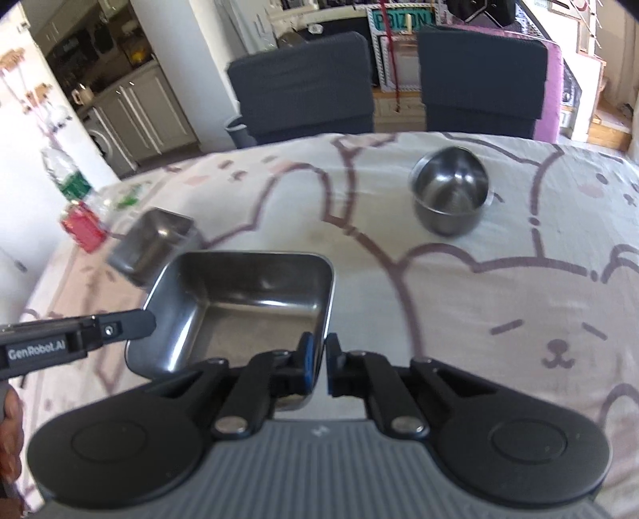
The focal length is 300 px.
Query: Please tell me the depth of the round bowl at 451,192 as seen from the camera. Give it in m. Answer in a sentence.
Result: The distance from the camera to the round bowl at 451,192 comes out to 0.312 m.
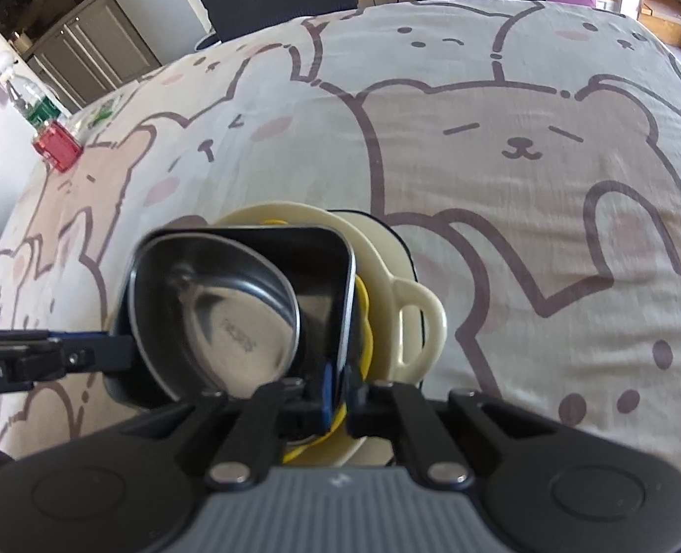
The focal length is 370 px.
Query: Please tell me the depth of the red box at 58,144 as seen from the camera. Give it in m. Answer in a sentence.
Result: The distance from the camera to the red box at 58,144 comes out to 0.463 m.
